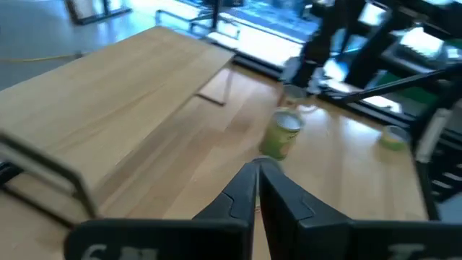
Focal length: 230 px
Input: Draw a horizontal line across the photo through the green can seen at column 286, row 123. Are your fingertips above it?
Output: no
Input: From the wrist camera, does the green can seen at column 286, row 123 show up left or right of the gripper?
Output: right
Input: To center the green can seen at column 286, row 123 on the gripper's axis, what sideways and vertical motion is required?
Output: right: 9.2 cm; down: 8.3 cm
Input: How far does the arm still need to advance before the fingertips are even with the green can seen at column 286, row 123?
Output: ~33.7 cm
